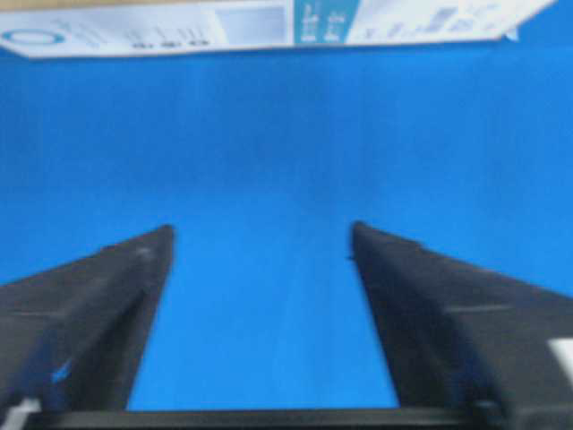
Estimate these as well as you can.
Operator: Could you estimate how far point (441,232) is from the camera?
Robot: roughly 9.2in
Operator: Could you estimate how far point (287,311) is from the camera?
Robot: roughly 9.4in
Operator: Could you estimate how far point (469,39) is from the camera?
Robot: roughly 8.9in
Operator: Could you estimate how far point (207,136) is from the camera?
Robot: roughly 9.2in
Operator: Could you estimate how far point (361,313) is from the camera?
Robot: roughly 9.3in
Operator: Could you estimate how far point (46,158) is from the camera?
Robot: roughly 9.4in
